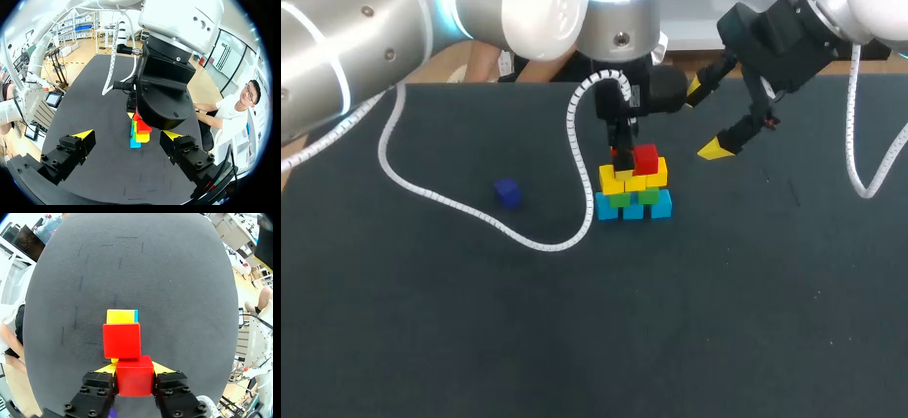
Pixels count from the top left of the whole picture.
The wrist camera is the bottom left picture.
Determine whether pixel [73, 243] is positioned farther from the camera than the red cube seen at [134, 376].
Yes.
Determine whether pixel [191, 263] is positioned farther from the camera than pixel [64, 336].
Yes.
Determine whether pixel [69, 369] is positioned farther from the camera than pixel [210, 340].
No.
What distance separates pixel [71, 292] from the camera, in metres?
About 0.202 m.
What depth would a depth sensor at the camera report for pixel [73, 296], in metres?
About 0.202 m.
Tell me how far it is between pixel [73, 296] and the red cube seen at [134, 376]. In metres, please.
About 0.206 m.
